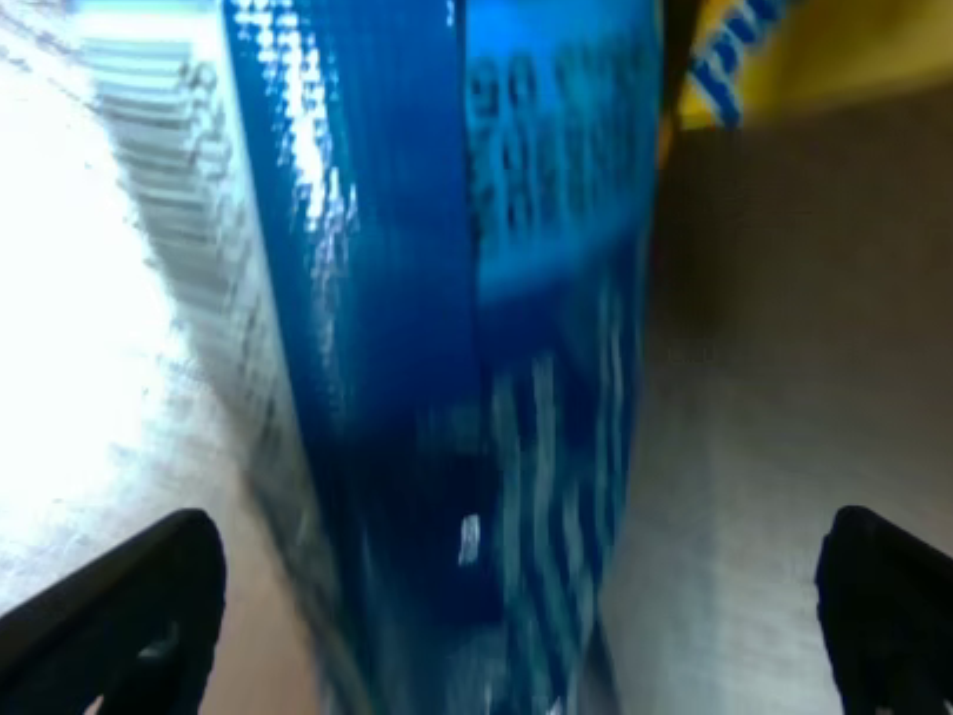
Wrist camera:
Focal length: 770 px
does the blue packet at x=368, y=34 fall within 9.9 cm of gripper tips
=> Yes.
